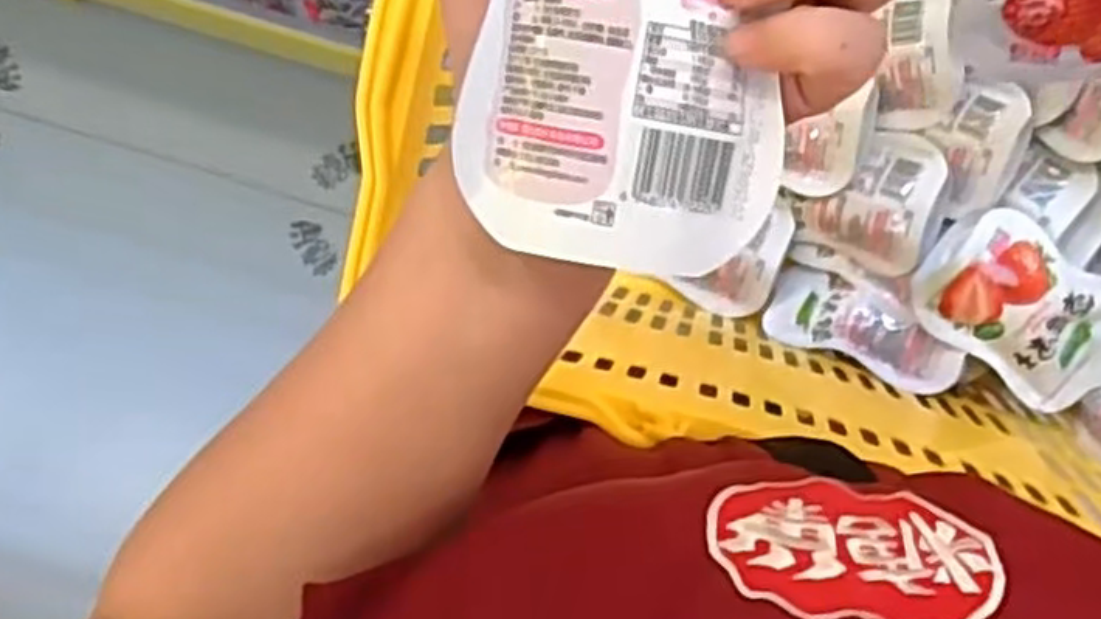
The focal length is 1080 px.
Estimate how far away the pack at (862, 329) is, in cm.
62.8
